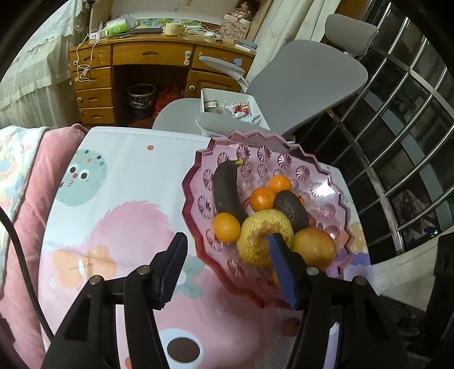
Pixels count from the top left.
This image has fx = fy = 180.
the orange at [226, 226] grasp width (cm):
3.0
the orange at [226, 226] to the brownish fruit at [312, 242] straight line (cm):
10.2
